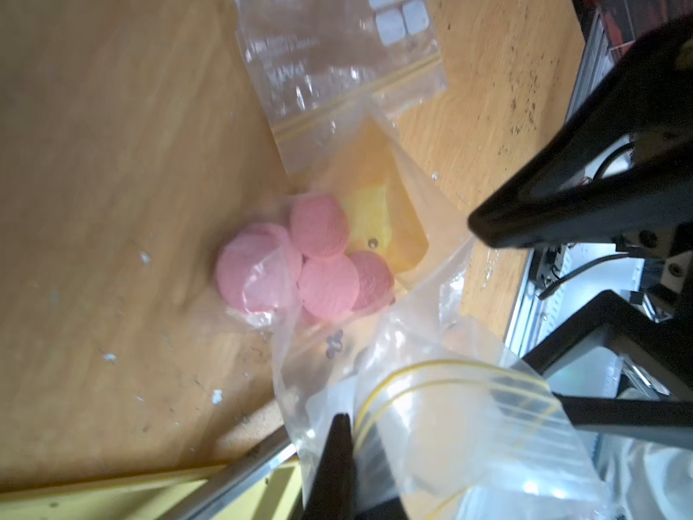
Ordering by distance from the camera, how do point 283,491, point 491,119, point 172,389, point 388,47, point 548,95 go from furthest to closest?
point 548,95 → point 491,119 → point 388,47 → point 283,491 → point 172,389

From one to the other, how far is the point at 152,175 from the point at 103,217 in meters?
0.03

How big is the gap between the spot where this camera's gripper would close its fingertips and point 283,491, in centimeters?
14.8

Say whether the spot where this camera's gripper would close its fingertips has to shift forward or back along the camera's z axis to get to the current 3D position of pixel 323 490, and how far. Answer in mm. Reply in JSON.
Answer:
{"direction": "back", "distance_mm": 30}

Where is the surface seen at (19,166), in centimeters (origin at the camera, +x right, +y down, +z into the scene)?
(-13.0, -3.5, 11.7)

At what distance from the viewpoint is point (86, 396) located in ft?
0.44

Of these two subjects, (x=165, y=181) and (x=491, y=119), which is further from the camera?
(x=491, y=119)

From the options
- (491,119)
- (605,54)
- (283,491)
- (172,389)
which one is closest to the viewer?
(172,389)

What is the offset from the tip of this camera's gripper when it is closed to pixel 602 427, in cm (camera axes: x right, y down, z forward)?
(10.3, 1.2, 2.1)

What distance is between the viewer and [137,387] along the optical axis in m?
0.15

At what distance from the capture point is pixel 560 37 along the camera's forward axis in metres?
0.39

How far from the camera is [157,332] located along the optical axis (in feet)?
0.49

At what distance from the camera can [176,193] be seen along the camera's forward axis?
14.9 centimetres

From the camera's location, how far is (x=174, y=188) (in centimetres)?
14.8

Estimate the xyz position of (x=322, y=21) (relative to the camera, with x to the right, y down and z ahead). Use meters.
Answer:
(-0.015, -0.141, 0.186)

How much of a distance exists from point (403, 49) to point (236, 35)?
132mm

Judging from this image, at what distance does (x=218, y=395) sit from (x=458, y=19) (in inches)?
13.49

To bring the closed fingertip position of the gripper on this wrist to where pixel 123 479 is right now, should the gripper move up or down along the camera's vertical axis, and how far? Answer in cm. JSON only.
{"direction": "down", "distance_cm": 5.1}

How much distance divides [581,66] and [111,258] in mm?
619

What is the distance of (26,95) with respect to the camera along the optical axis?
0.383 ft

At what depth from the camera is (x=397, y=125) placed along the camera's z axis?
0.762 feet

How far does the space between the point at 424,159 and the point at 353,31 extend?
0.344 feet

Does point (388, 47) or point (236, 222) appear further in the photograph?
point (388, 47)

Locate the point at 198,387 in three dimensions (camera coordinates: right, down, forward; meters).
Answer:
(-0.083, 0.067, 0.163)

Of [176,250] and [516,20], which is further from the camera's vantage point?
[516,20]

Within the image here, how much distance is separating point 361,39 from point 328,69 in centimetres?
3.8

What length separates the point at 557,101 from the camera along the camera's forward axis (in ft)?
1.32
